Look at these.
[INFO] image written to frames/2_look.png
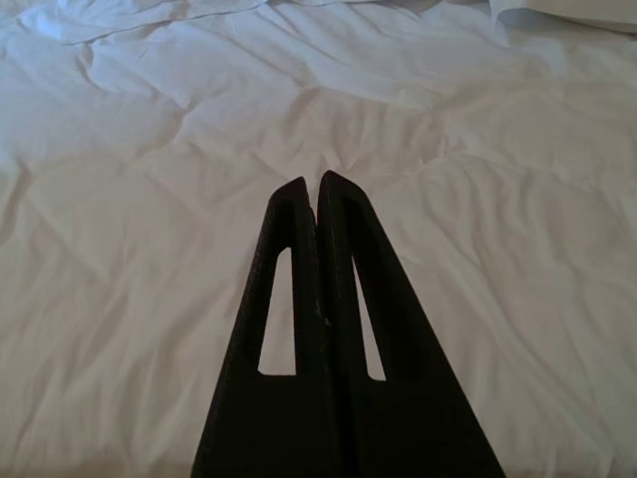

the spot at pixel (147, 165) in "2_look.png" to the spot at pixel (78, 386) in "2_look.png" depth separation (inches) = 6.7
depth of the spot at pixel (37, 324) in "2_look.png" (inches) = 18.0
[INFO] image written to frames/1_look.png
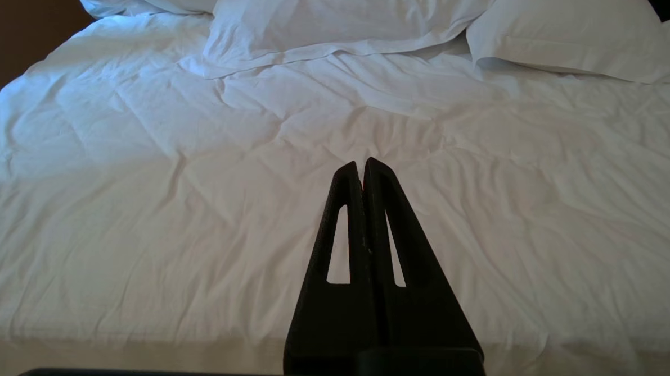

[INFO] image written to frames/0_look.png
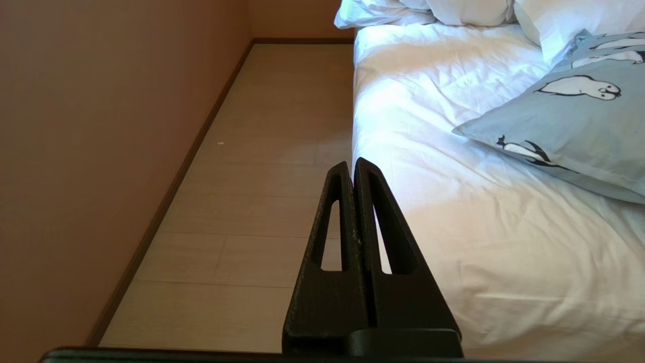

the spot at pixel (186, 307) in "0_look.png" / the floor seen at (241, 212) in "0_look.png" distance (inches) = 16.0
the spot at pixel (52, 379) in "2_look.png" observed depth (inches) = 16.9
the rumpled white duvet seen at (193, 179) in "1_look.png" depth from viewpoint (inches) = 22.3
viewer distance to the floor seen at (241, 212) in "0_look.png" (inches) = 50.9
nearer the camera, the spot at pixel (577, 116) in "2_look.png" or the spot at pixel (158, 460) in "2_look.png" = spot at pixel (158, 460) in "2_look.png"
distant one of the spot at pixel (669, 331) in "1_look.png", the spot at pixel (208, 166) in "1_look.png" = spot at pixel (208, 166) in "1_look.png"
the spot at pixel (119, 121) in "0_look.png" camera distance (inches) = 39.8
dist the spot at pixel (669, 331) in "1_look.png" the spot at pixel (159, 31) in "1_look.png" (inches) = 47.5
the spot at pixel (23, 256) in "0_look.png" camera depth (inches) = 27.9
